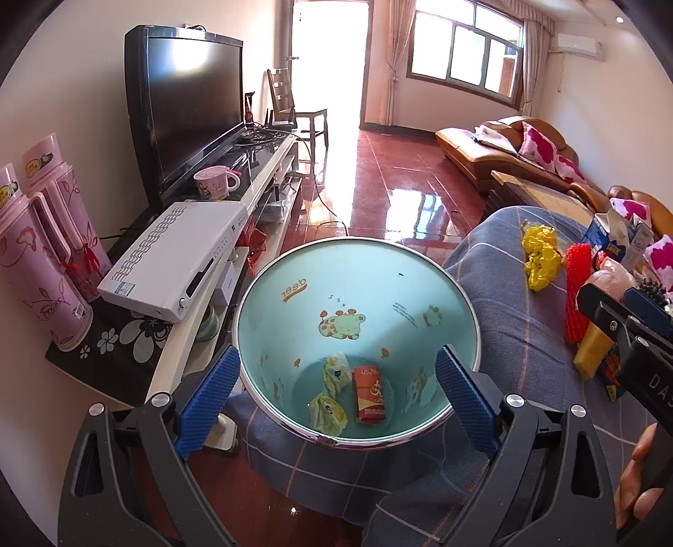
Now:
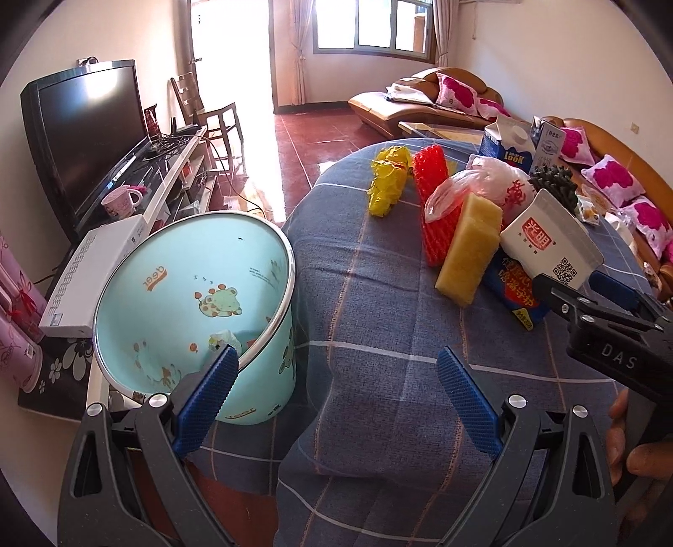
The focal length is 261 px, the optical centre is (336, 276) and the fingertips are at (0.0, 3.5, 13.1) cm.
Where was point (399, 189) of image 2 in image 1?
[555, 273]
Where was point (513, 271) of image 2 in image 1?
[614, 356]
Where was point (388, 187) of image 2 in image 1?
[550, 270]
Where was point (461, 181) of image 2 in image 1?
[599, 280]
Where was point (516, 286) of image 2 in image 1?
[613, 368]
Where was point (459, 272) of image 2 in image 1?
[592, 355]
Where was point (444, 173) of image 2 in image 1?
[590, 271]
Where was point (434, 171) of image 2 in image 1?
[584, 267]
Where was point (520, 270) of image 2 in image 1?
[618, 357]
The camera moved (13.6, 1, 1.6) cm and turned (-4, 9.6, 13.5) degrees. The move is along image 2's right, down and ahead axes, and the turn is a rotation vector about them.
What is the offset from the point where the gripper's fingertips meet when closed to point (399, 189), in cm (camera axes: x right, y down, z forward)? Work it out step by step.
Same point in image 1: (555, 273)
Lens distortion: too large to triangulate
Estimated depth ≈ 23.2 cm
Right of the camera ≈ 6.0 cm
Down from the camera ≈ -8.2 cm
Offset = (right, down, depth) - fingertips = (6.0, -8.2, 23.2) - (0.0, 3.5, 13.1) = (6.0, -11.7, 10.1) cm
Between the fingers? no
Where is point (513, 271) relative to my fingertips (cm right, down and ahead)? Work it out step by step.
Same point in image 1: (614, 356)
Lens distortion: too large to triangulate
Estimated depth ≈ 17.8 cm
Right of the camera ≈ 14.5 cm
Down from the camera ≈ -0.4 cm
Offset = (right, down, depth) - fingertips = (14.5, -0.4, 17.8) - (0.0, 3.5, 13.1) = (14.5, -3.9, 4.7) cm
Between the fingers? no
